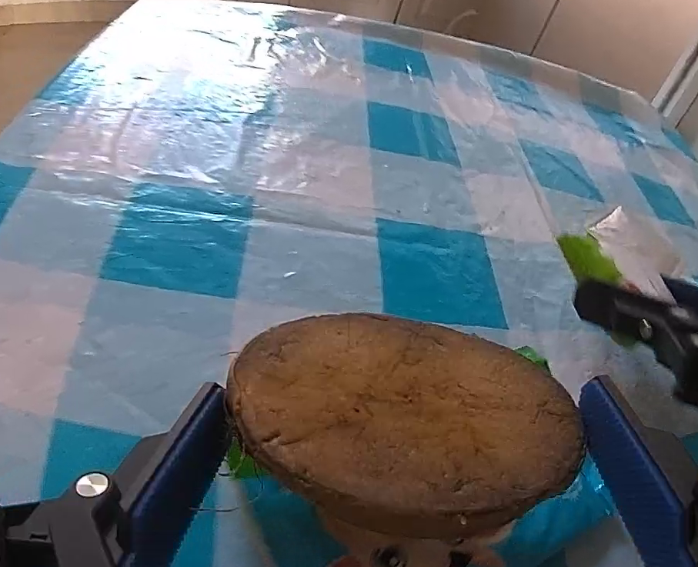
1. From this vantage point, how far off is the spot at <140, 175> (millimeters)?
200 mm
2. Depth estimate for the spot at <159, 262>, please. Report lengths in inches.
6.8 in
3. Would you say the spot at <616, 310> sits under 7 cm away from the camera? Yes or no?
No
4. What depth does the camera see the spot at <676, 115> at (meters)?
0.426 m
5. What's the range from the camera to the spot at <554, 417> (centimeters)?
10.6 cm
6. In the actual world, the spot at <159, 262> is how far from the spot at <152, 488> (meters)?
0.112 m
